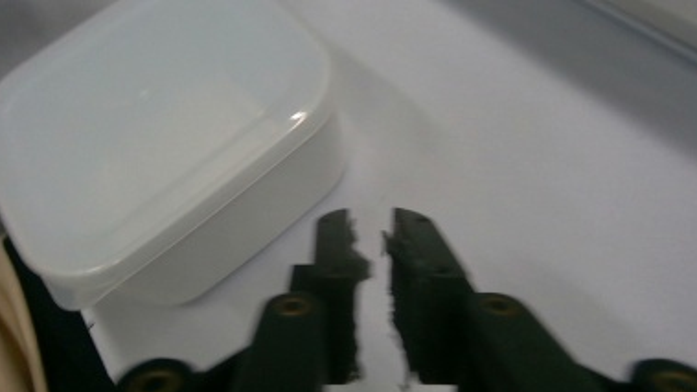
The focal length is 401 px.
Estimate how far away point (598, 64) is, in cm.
19.7
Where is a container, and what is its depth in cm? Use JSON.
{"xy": [149, 139], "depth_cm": 14.0}
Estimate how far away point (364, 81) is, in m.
0.217
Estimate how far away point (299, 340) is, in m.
0.063
